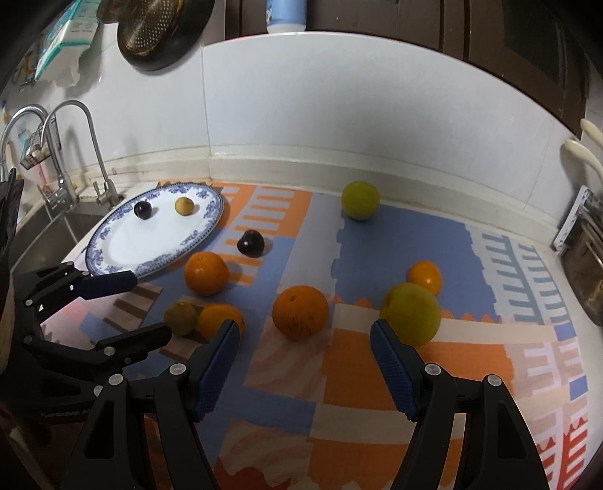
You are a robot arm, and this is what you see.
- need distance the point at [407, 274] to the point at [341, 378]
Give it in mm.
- Around 130 mm
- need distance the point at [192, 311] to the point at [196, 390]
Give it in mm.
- Around 113 mm
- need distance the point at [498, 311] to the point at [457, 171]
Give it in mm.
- Around 223 mm
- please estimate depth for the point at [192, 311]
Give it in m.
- Around 0.165 m
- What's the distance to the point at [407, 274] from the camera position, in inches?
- Around 8.8 in
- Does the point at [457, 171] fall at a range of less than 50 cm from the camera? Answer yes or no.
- Yes
